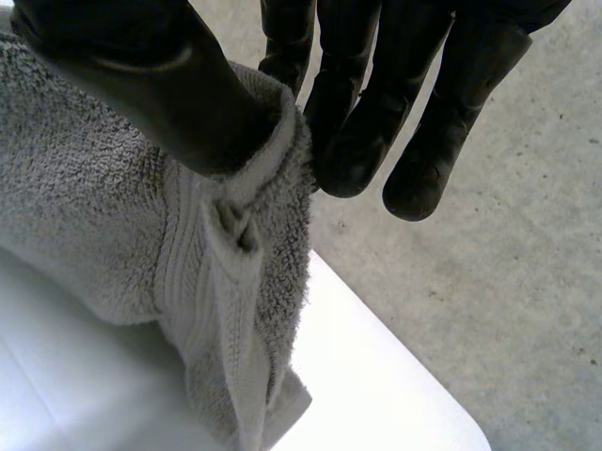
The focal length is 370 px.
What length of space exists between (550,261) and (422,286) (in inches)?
7.94

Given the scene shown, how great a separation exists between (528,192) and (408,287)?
0.251m

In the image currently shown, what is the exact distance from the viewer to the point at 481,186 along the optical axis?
61.3 centimetres

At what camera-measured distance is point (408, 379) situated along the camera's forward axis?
61.1 centimetres

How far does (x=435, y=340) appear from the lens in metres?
0.664

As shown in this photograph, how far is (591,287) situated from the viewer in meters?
0.563

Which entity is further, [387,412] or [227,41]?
[227,41]

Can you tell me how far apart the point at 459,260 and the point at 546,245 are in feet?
0.428

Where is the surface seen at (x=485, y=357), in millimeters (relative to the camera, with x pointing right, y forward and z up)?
(324, 633, -233)

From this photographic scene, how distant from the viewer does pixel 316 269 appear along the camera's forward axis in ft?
2.276

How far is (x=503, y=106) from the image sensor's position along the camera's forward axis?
59.0 cm

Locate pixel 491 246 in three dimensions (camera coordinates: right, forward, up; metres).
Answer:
(0.323, 0.614, -0.040)

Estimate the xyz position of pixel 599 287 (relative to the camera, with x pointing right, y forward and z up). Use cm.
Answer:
(46.0, 55.9, -10.0)

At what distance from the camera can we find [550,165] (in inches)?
22.49

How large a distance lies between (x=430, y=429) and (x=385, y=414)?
0.308 ft

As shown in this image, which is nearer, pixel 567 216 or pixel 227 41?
pixel 567 216

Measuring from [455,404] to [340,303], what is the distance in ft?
0.880

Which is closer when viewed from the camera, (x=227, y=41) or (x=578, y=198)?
(x=578, y=198)

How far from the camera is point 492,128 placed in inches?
23.60

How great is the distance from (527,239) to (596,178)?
128mm

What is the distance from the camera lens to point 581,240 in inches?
22.17
